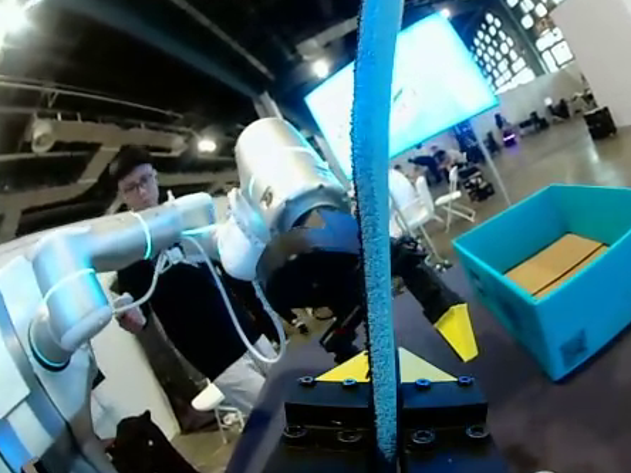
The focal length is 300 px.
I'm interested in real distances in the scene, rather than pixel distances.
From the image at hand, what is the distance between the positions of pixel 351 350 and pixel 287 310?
74mm

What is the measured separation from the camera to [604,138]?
3184 millimetres

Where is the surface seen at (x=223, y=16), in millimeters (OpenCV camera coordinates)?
(-2028, -4053, 4366)

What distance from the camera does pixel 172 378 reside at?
2.484m

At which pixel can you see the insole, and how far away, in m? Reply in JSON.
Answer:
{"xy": [378, 175], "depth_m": 0.059}

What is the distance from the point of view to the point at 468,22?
17.822 feet

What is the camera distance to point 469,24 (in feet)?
17.866

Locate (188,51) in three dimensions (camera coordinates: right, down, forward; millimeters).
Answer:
(-2684, -3444, 4616)

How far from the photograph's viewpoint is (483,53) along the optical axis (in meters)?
5.539

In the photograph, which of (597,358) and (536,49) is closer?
(597,358)

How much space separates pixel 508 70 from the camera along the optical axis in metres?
5.319

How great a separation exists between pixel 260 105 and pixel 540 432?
23.262 ft

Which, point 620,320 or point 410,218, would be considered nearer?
point 620,320

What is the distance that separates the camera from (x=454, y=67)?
128.6 centimetres

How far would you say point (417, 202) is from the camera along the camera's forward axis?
264.4 cm

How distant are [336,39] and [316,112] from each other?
17.526ft

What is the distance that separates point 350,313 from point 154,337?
2.968 meters

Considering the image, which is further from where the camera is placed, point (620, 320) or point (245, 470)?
point (245, 470)
